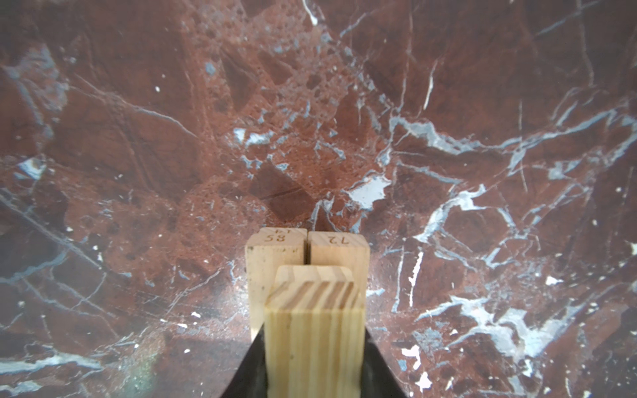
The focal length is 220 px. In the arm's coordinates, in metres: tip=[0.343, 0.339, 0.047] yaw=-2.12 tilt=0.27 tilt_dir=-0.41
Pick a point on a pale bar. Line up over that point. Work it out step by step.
Pale bar: pixel (314, 324)
Going straight down, the gripper lands at: (307, 328)
Offset right in the picture ~ 0.003 m
Offset up in the picture ~ 0.022 m
Picture right, in the arm's axes = (cos(yaw), sin(yaw)) = (cos(-2.12), sin(-2.12)) = (-0.522, -0.853)
Picture up, in the arm's axes = (-sin(yaw), cos(yaw)) = (0.853, -0.522)
Move = offset right * picture right + offset up * picture up = 0.003 * (-0.522, -0.853) + 0.022 * (0.853, -0.522) = (0.017, -0.014) m
Goal = tip + move = (0.343, 0.339) + (0.017, -0.014) = (0.360, 0.325) m
Length of the move = sqrt(0.017**2 + (-0.014)**2) = 0.022 m
Lined up already (within 0.02 m)? 0.022 >= 0.02, so no
